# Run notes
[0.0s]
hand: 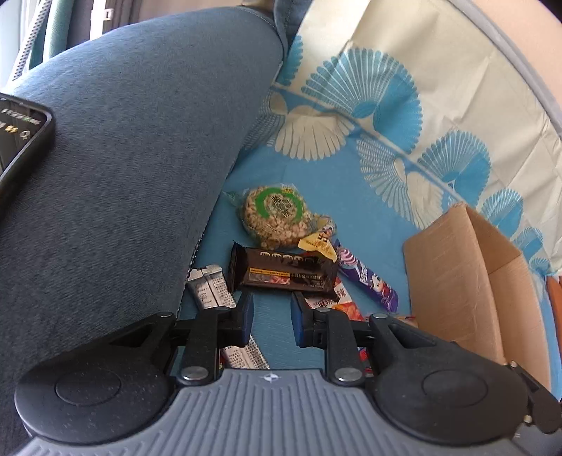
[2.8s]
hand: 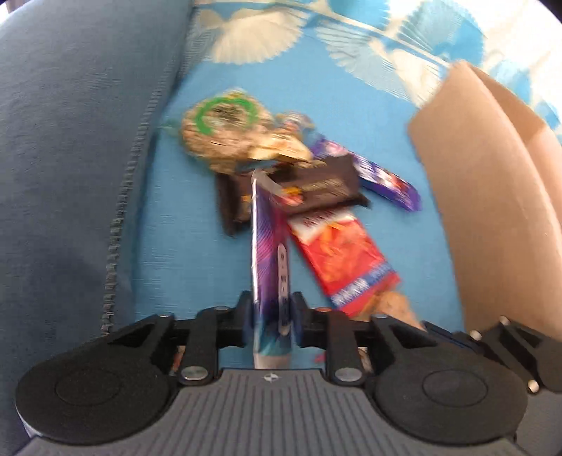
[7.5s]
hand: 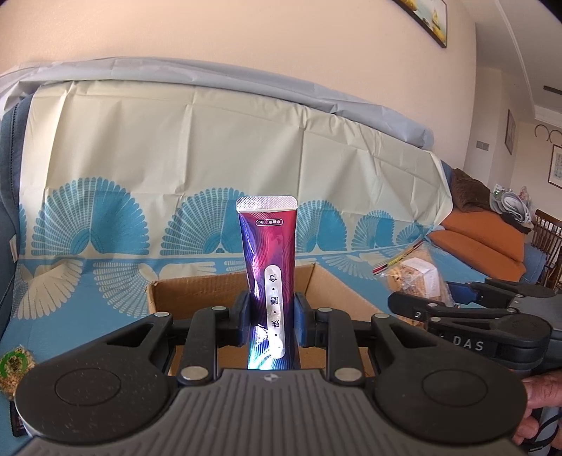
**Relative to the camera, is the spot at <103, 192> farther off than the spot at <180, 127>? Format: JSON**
{"value": false}

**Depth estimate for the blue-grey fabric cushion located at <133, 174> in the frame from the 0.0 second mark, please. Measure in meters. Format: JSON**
{"value_m": 0.101}

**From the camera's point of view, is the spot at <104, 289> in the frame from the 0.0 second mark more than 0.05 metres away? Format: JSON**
{"value": true}

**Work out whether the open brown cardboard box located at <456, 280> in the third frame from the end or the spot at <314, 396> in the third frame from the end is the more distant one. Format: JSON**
{"value": "open brown cardboard box located at <456, 280> in the third frame from the end"}

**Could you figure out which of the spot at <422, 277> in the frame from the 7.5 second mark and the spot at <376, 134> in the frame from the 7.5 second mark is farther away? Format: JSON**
{"value": "spot at <376, 134> in the frame from the 7.5 second mark"}

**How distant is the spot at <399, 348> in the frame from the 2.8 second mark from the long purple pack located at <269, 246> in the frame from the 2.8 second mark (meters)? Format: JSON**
{"value_m": 0.092}

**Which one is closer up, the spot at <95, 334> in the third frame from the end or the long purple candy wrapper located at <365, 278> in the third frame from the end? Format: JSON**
{"value": "spot at <95, 334> in the third frame from the end"}

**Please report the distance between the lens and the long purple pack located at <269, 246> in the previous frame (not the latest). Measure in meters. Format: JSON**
{"value_m": 0.144}

